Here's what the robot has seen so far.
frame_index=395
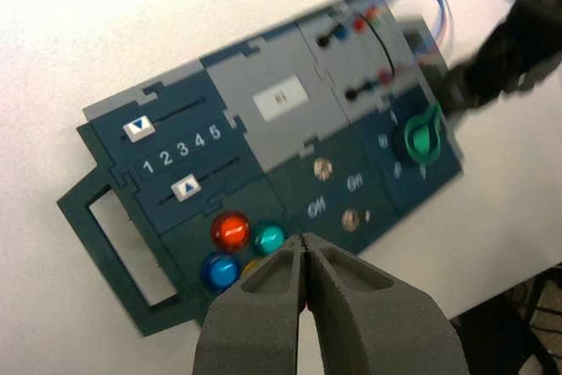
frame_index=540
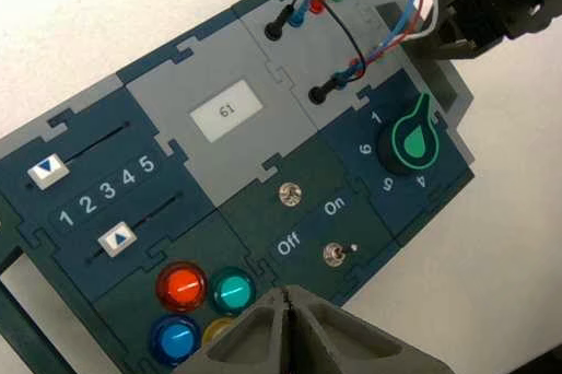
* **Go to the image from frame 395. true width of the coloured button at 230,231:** 3.1 centimetres
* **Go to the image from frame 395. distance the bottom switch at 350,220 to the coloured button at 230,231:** 11.5 centimetres
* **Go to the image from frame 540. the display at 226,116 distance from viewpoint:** 32.8 centimetres
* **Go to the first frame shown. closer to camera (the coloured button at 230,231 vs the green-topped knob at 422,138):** The coloured button
